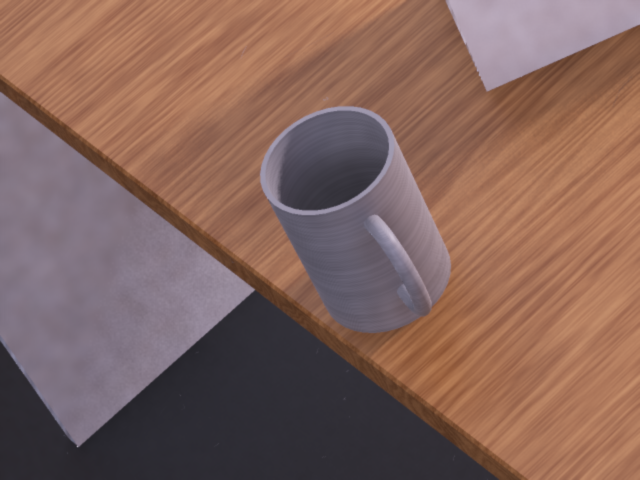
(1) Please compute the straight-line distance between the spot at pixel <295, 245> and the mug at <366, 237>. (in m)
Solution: Roughly 0.05 m
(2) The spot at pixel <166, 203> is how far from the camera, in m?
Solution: Roughly 1.58 m
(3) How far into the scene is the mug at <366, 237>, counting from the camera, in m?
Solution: Roughly 1.40 m
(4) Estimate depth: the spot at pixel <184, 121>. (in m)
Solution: Roughly 1.63 m
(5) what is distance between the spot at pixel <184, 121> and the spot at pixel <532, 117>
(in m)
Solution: Roughly 0.23 m
